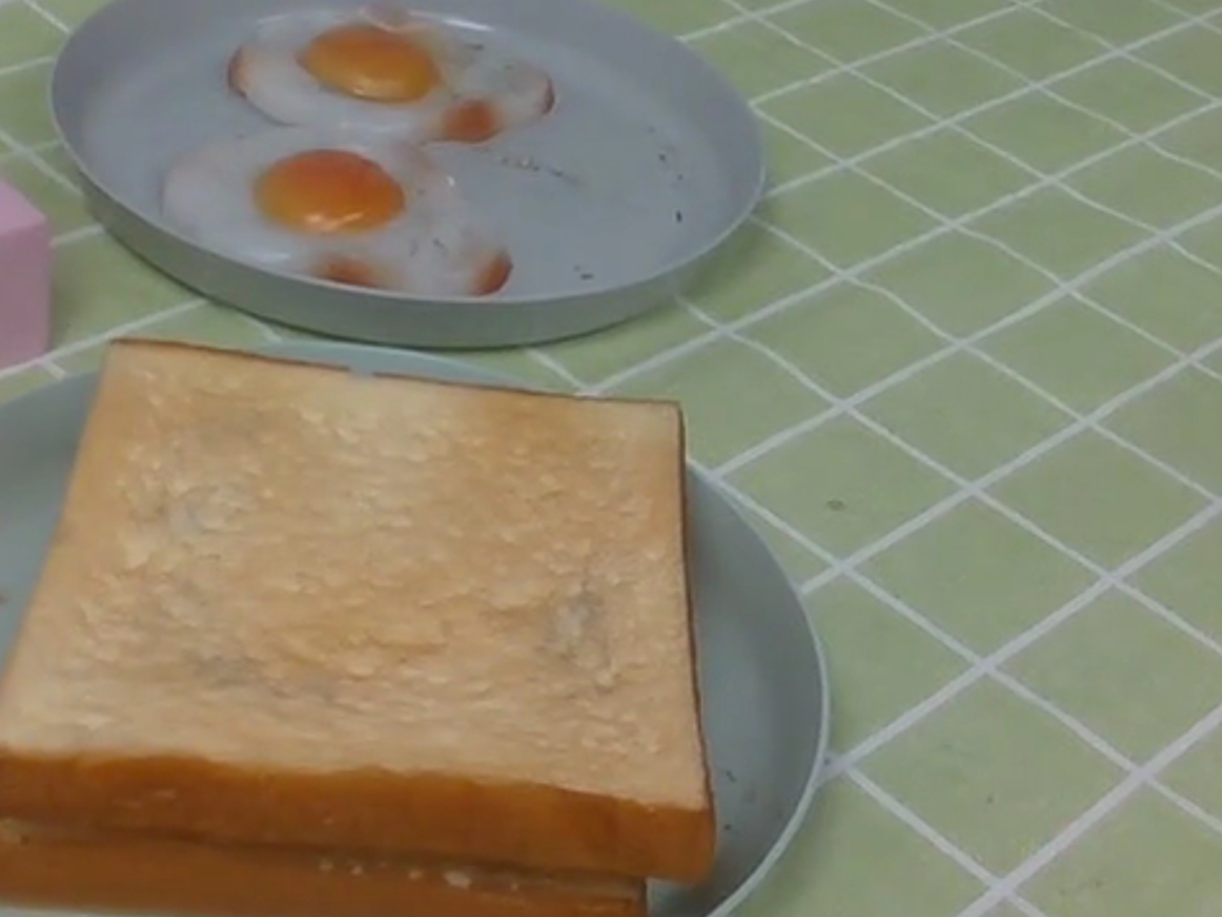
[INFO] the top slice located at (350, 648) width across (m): 0.11
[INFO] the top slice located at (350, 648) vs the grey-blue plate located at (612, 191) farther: grey-blue plate
